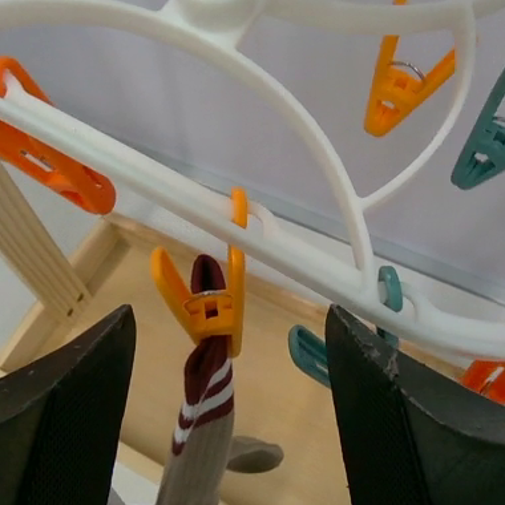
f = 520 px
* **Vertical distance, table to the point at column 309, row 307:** 0.054 metres.
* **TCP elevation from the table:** 0.442 metres.
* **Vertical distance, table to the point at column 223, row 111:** 0.125 metres.
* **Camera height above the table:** 0.580 metres.
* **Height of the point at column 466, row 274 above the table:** 0.000 metres.
